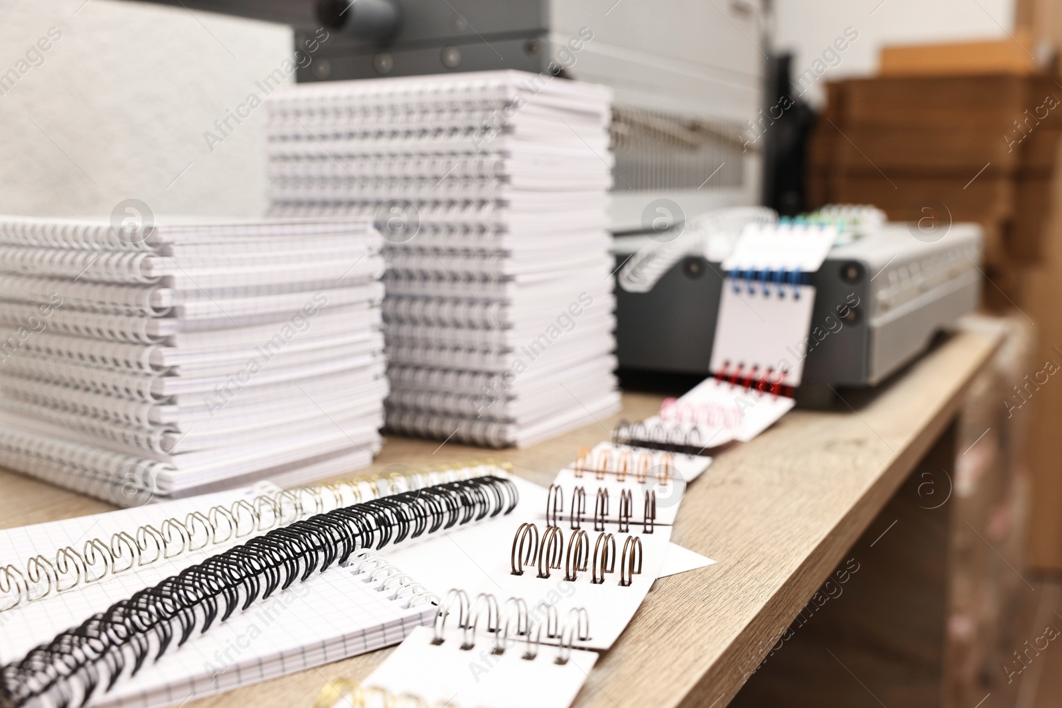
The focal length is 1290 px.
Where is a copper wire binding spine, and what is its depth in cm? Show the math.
Location: (573, 554)
Endpoints: (512, 548), (640, 561)
Size in the image = sqrt((640 - 512)**2 + (561 - 548)**2) = 129 px
Physical size ~ 4.6 cm
Depth = focal length * physical size / size in the image = 1290 * 4.6 / 129 = 46.0 cm
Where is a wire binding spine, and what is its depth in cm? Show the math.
Location: (512, 624)
Endpoints: (435, 614), (589, 633)
Size in the image = sqrt((589 - 435)**2 + (633 - 614)**2) = 155 px
Physical size ~ 4.9 cm
Depth = focal length * physical size / size in the image = 1290 * 4.9 / 155 = 40.8 cm
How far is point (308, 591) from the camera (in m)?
0.435
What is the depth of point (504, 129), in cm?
58.7
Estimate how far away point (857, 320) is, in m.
0.651
